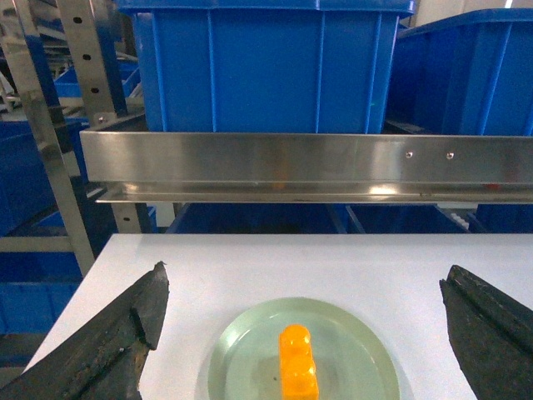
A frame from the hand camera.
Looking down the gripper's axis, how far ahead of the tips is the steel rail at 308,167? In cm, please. approximately 33.8 centimeters
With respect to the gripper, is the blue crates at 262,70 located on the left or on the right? left
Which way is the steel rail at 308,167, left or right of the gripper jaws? right
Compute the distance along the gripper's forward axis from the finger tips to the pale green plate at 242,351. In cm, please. approximately 15.5 centimeters
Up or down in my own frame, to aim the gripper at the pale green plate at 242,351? down
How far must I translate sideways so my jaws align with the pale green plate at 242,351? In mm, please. left by 39 millimeters
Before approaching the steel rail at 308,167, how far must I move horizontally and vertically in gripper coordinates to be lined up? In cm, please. right by 4.1 centimeters, then down by 11.0 centimeters
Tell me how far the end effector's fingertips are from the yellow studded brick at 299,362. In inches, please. approximately 8.9 inches
